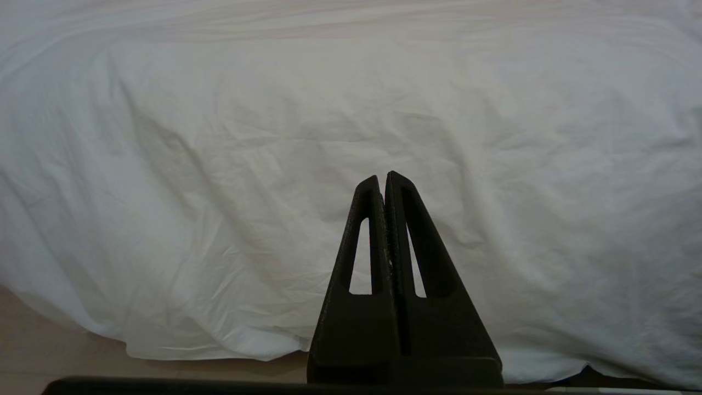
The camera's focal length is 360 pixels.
- How far does the draped duvet at (274, 164) lie from the point of view of this shot in centimeters? No need to be exact. Answer in JSON.
- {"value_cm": 42}
- How far from the camera would you say the floor at (49, 340) is in centimeters? No need to be exact. Answer in JSON.
- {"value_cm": 82}
- Which has the larger distance to the camera, the spot at (513, 169) or the spot at (571, 17)? Answer in JSON.
- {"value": "spot at (571, 17)"}
- For this image, determine the depth of the spot at (129, 99). Report lengths in centimeters. No need to be exact. Answer in JSON.
- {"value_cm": 46}
